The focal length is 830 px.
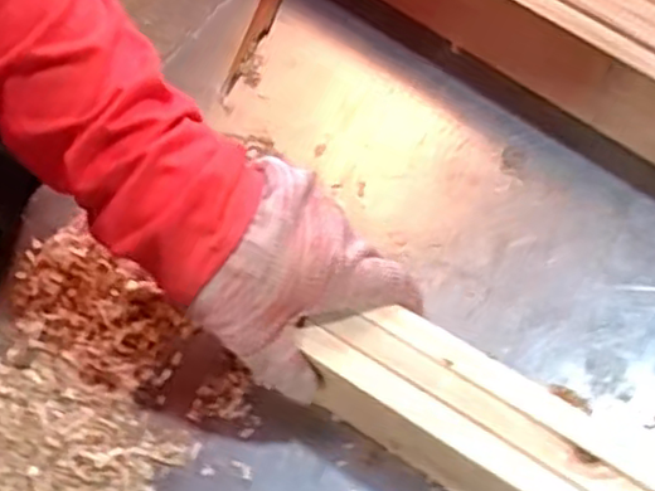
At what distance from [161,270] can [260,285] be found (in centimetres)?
4.4

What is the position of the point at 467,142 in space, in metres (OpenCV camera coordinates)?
(0.092, -0.067, 0.535)

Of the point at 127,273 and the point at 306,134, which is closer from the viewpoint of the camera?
the point at 127,273

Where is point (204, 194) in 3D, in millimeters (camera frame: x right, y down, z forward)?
(-54, -23, 373)

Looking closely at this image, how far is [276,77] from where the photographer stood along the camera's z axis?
579mm

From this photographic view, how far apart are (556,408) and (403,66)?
293 millimetres

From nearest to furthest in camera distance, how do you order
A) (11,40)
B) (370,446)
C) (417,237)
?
(11,40) < (370,446) < (417,237)

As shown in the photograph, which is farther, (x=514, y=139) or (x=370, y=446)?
(x=514, y=139)

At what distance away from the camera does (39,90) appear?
0.366m

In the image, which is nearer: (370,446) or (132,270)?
(370,446)

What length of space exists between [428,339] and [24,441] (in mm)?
235

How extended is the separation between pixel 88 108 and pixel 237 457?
204mm

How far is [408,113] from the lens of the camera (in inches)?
21.74

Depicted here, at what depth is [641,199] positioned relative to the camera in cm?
50.4

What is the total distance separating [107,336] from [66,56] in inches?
7.33

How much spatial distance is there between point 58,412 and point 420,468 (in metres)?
0.203

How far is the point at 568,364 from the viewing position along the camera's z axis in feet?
1.522

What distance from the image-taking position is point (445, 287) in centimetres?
49.2

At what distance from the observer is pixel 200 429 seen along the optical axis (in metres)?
0.469

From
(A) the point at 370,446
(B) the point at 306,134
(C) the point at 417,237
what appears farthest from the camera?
(B) the point at 306,134

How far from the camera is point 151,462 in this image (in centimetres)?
46.3

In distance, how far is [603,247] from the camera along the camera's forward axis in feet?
1.606

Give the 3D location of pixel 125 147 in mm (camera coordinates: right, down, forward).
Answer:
(-86, -42, 364)
